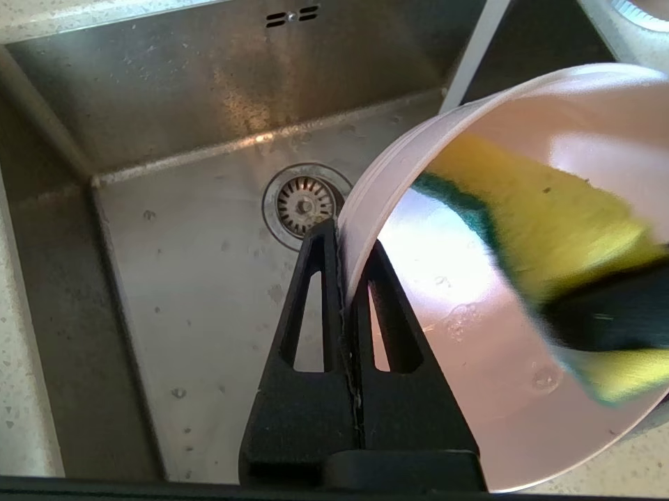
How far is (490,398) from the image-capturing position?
0.178m

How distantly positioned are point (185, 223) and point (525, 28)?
405 mm

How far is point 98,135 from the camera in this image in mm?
432

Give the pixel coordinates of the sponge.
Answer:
(543,216)

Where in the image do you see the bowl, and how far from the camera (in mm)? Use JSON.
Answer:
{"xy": [473, 334], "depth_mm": 182}

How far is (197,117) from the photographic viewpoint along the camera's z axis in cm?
46.6

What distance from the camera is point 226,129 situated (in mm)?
499

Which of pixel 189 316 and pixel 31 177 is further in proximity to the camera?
pixel 189 316

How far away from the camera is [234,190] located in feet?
1.686

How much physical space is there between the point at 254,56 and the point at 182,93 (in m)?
0.077

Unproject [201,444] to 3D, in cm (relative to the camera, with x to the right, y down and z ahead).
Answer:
(-13.3, 19.4, 43.5)

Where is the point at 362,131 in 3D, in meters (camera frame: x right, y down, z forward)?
(0.032, -0.145, 0.560)

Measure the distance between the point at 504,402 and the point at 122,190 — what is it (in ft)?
1.466

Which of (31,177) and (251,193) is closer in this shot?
(31,177)

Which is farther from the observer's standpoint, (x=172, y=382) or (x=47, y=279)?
(x=172, y=382)

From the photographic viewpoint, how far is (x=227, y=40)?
398 millimetres

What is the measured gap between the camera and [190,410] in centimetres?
44.1

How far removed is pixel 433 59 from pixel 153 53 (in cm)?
31.5

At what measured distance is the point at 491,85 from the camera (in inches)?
20.48
